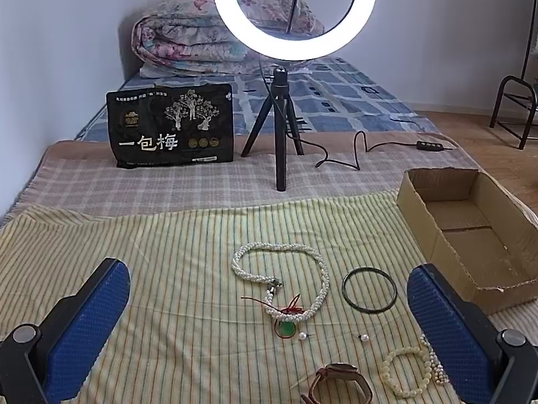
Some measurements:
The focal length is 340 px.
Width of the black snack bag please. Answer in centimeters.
~14.5 cm
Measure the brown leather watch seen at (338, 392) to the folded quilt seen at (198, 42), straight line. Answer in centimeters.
~118.0 cm
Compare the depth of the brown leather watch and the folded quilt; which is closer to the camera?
the brown leather watch
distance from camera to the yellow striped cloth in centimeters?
~27.5 cm
